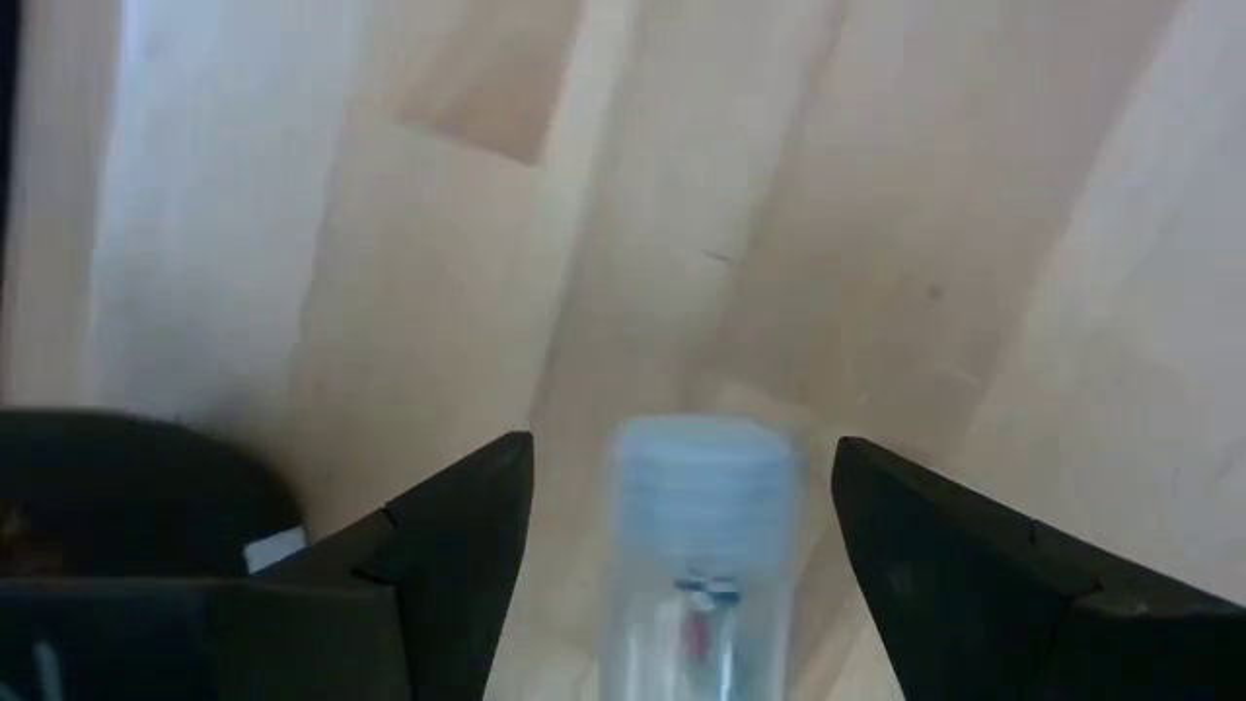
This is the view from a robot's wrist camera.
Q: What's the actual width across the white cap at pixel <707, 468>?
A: Somewhere near 0.035 m.
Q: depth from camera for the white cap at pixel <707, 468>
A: 0.118 m, roughly.
